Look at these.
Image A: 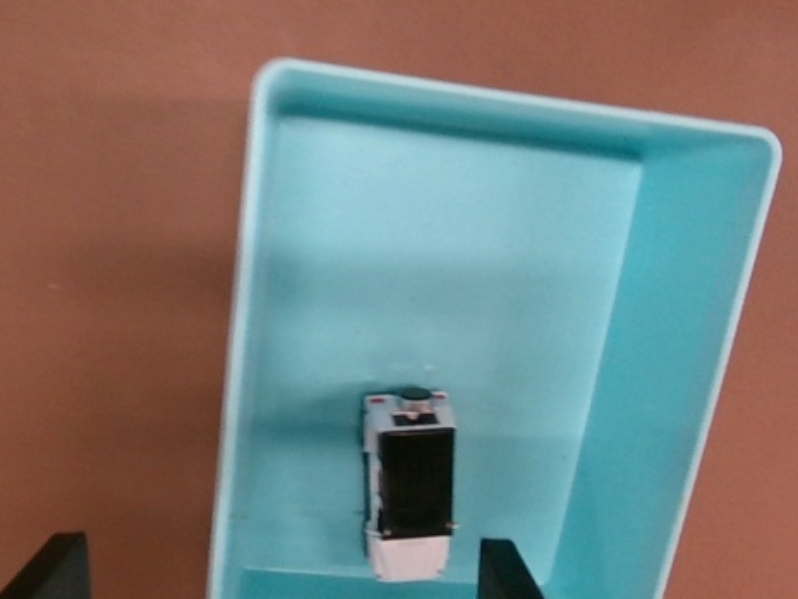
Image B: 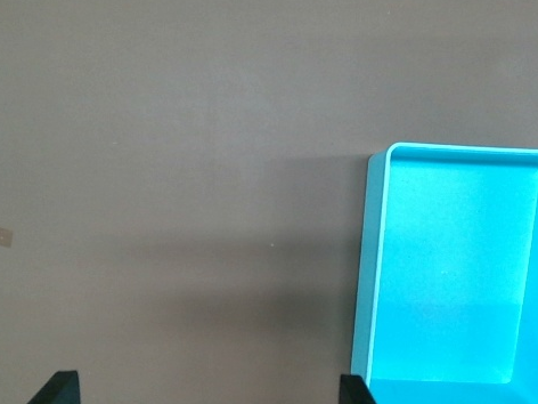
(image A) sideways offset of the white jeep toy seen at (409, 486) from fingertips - right: 5.6 centimetres
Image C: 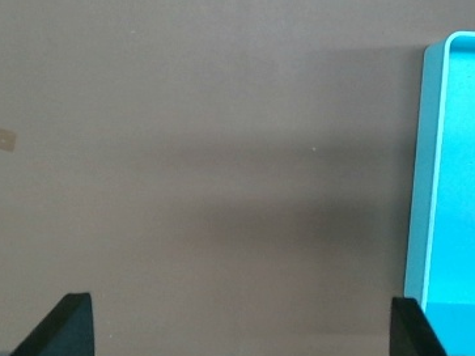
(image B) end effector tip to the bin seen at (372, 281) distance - 37.7 centimetres
